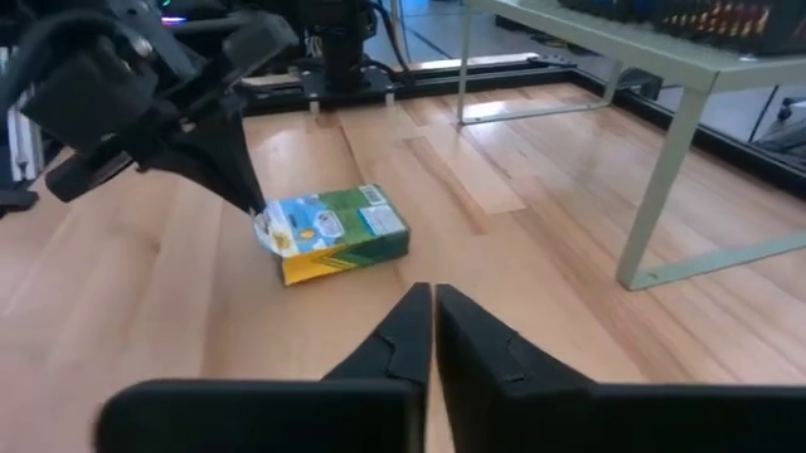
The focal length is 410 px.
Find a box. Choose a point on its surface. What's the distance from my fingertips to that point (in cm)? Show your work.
Where the fingertips would meet: pixel (439, 299), depth ≈ 10.9 cm
Box: pixel (336, 232), depth ≈ 30.3 cm
Forward = object depth - fingertip depth = 30.3 - 10.9 = 19.4 cm
Right of the fingertips ≈ -5.7 cm
Down from the fingertips ≈ -1.7 cm
Distance = sqrt(forward^2 + right^2 + down^2) = sqrt(19.4^2 + (-5.7)^2 + (-1.7)^2) = 20.3 cm
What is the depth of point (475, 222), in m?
0.359
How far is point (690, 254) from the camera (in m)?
0.320
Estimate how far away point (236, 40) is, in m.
0.232
